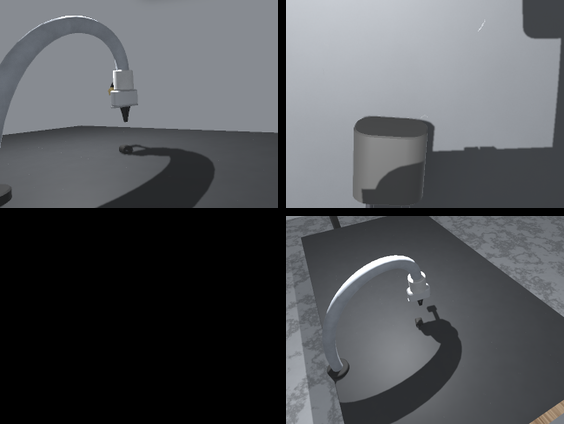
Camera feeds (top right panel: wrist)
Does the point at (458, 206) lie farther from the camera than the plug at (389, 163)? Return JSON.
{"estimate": true}
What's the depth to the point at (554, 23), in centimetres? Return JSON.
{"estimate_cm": 21.3}
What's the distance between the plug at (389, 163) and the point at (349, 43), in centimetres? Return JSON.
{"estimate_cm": 6.3}
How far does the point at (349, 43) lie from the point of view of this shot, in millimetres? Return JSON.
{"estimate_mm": 217}
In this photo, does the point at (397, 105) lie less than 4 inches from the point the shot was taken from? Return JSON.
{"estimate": false}
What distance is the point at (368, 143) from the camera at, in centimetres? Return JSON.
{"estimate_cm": 20.7}
